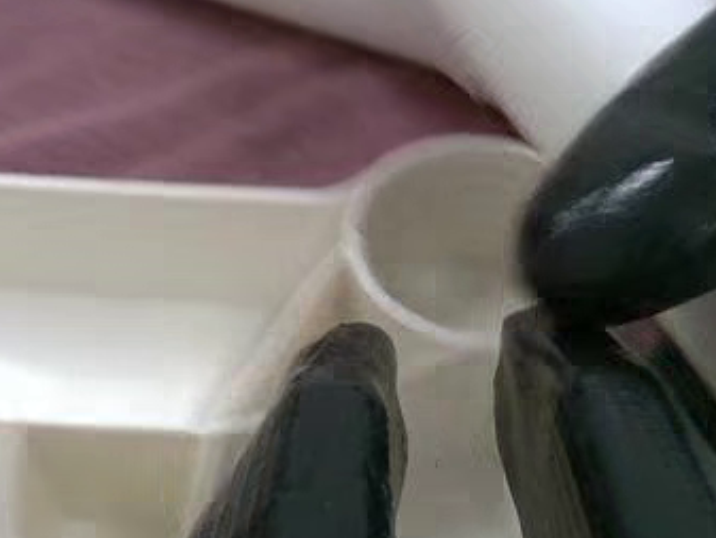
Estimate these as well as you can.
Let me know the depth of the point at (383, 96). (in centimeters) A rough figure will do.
Maybe 23 centimeters.

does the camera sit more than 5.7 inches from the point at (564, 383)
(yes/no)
No

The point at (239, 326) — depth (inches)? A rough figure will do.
It's 7 inches away.

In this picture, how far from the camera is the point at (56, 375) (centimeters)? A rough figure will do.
Maybe 16 centimeters.

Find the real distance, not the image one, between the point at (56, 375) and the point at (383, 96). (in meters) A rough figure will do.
Estimated: 0.11 meters.

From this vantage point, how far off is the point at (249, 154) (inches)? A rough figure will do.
Roughly 8 inches from the viewpoint.

